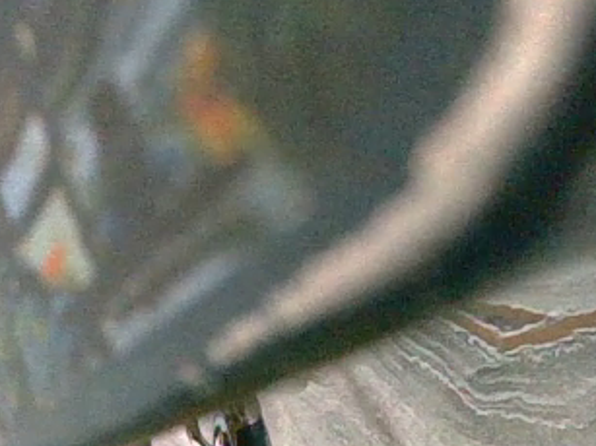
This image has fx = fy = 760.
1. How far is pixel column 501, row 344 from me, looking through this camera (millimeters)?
109 millimeters from the camera.
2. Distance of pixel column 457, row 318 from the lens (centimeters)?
Roughly 11.5 centimeters from the viewpoint.
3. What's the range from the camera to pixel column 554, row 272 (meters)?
0.098 meters.
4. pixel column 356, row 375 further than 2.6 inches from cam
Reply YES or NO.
YES
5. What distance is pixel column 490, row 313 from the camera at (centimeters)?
About 11.0 centimeters.
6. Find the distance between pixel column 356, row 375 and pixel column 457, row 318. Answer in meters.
My estimate is 0.029 meters.
